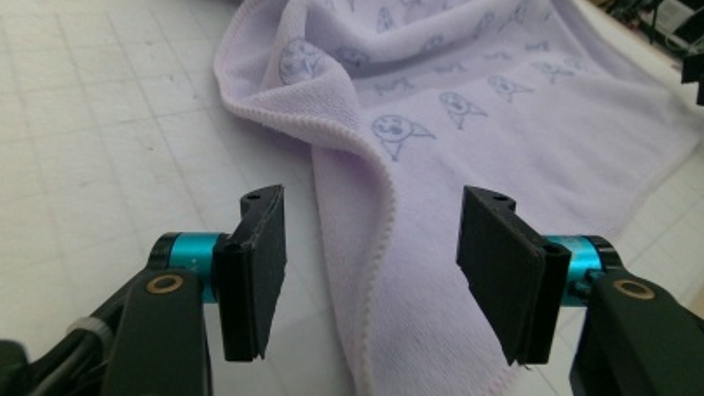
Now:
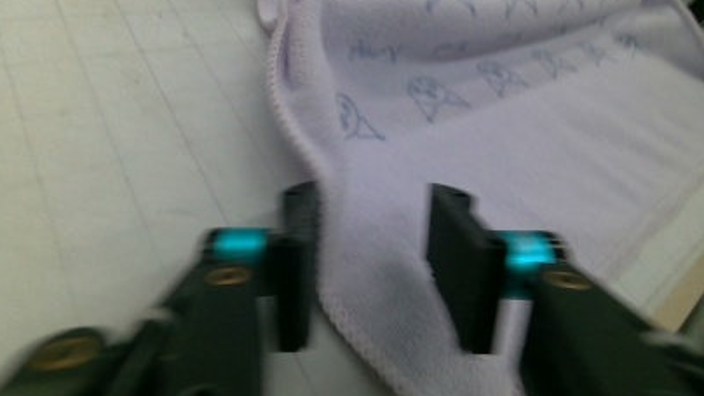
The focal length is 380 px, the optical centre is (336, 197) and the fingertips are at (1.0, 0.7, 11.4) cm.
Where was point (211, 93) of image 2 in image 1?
[220, 157]
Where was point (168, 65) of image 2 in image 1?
[179, 130]
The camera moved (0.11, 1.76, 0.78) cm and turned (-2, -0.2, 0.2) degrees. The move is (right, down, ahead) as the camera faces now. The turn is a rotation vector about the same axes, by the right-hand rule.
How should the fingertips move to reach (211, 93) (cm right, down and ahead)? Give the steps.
Match in image 1: (220, 157)
Lens distortion: small
Corrected for the turn = (220, 157) rotated by (2, 0.2, -0.2) degrees = (221, 144)
Disparity in y = 144 − 93 = 51 px
Pixels from centre = 144 − 197 = -53 px
Depth = (focal length × move down − pixels from centre × move ahead) / disparity = (380 × 1.76 − (-53) × 0.78) / 51 = (668.8 − (-41.34)) / 51 = 710.14 / 51 = 13.9 cm
Right of the camera = (x − centre x) × depth / focal length = (211 − 336) × 13.9 / 380 = -4.6 cm
Down from the camera = (y − centre y) × depth / focal length = (93 − 197) × 13.9 / 380 = -3.8 cm
From the fingertips = (right, down, depth) − fingertips = (-4.6, -3.8, 13.9) − (1.0, 0.7, 11.4) = (-5.6, -4.5, 2.5) cm
Would the fingertips close on that exact spot? no
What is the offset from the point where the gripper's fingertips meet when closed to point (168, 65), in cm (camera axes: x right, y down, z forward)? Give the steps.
Match in image 1: (179, 130)
Lens distortion: small
Corrected for the turn = (179, 130) rotated by (2, 0.2, -0.2) degrees = (179, 117)
Disparity in y = 117 − 65 = 52 px
Pixels from centre = 117 − 197 = -80 px
Depth = (focal length × move down − pixels from centre × move ahead) / disparity = (380 × 1.76 − (-80) × 0.78) / 52 = (668.8 − (-62.4)) / 52 = 731.2 / 52 = 14.1 cm
Right of the camera = (x − centre x) × depth / focal length = (168 − 336) × 14.1 / 380 = -6.2 cm
Down from the camera = (y − centre y) × depth / focal length = (65 − 197) × 14.1 / 380 = -4.9 cm
From the fingertips = (right, down, depth) − fingertips = (-6.2, -4.9, 14.1) − (1.0, 0.7, 11.4) = (-7.2, -5.6, 2.7) cm
Would the fingertips close on that exact spot? no
